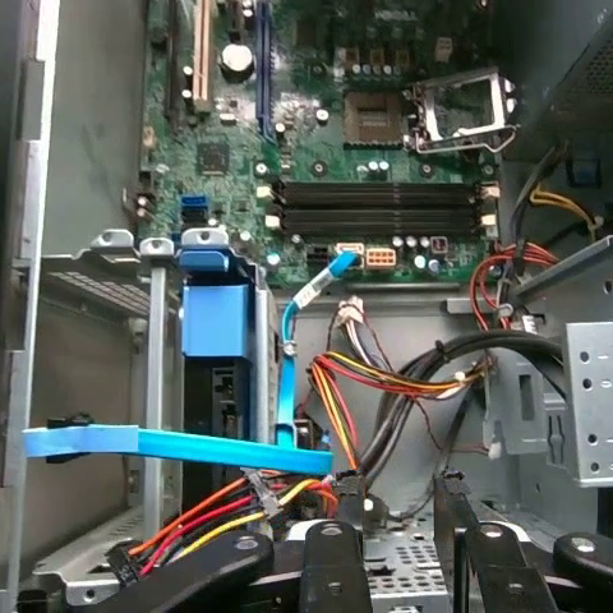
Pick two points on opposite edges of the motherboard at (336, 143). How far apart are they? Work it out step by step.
Physical size ≈ 24.7 cm
Edge pixels: (142, 143), (502, 143)
Size in pixels = 502 - 142 = 360 px
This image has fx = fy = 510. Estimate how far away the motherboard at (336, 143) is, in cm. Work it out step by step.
Depth = focal length · physical size / size in pixels = 510 · 24.7 / 360 = 35.0 cm
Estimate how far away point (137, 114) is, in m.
0.34
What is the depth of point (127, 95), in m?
0.32
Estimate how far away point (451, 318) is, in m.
0.35
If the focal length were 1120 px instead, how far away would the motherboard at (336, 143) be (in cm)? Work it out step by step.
Depth = focal length · physical size / size in pixels = 1120 · 24.7 / 360 = 76.8 cm
